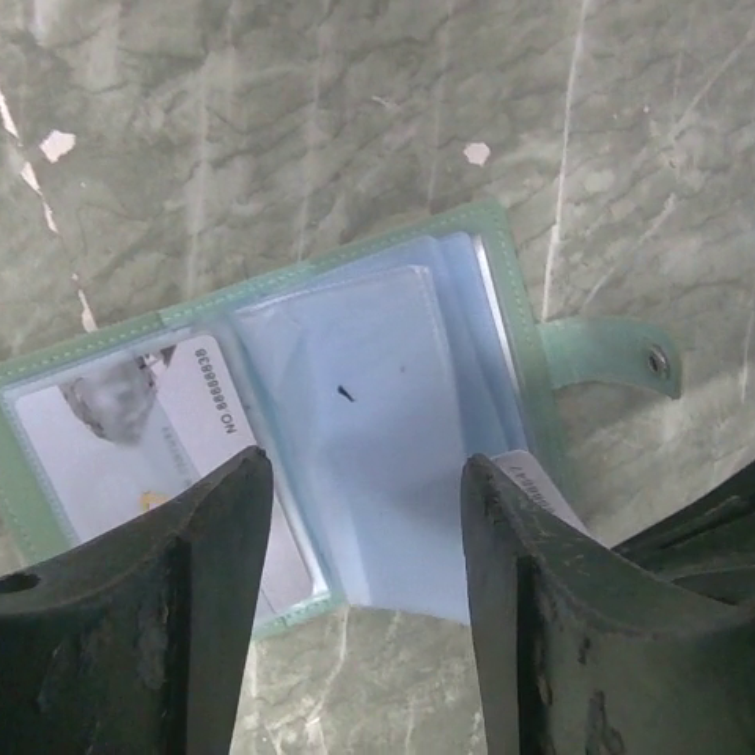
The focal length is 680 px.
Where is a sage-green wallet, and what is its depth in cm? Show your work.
Position in the image: (368, 362)
Edge pixels: (275, 273), (389, 608)
Size in the image = √((389 − 275)² + (608 − 273)²) = 354 px
True size ≈ 11.2 cm
Distance from the camera = focal length × true size / size in the image = 680 × 11.2 / 354 = 21.5 cm
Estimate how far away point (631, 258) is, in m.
0.214
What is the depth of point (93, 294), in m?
0.182
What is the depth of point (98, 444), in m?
0.189
